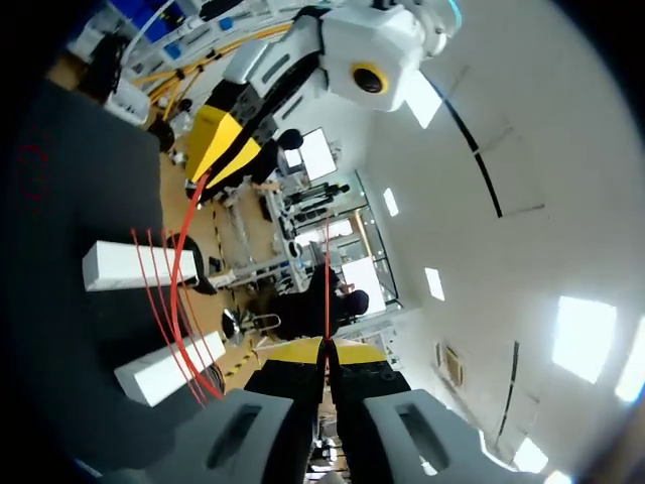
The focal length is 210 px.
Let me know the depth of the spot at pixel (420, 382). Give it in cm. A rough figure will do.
429 cm

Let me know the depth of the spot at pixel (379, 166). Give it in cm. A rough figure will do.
456 cm

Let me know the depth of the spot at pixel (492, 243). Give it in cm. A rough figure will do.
161 cm

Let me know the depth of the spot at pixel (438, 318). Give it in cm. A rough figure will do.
355 cm

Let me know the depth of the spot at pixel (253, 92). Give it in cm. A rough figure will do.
9 cm

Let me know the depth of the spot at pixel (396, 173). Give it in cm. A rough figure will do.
370 cm

